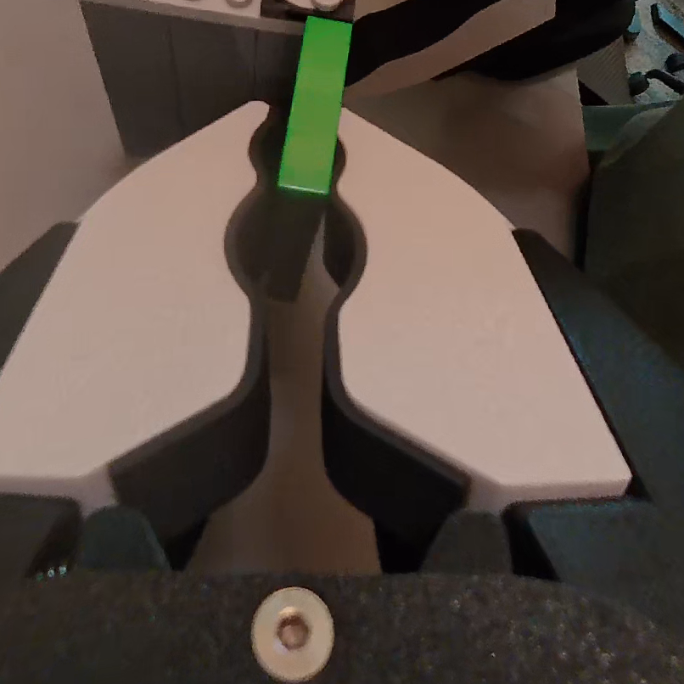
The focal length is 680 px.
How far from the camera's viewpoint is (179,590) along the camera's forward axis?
57mm

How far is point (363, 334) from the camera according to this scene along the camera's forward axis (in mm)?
81

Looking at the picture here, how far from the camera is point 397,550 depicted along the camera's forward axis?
0.196 meters

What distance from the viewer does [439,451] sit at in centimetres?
7.2

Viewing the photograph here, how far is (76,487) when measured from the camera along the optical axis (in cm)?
6.6

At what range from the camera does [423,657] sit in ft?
0.184

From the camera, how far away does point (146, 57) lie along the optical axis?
11.8 centimetres

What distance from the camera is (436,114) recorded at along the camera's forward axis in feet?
0.808

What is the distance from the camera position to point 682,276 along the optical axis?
9.35 inches
